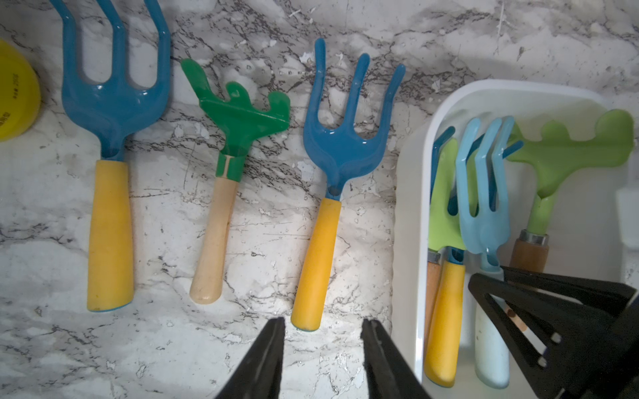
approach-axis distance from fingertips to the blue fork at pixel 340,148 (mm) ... 125
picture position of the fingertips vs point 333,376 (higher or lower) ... higher
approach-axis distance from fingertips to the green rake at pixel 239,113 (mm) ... 123
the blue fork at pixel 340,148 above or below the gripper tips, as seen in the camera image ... above
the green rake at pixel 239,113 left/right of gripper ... left
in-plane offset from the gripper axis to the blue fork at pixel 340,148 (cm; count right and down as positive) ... (1.6, -4.1)
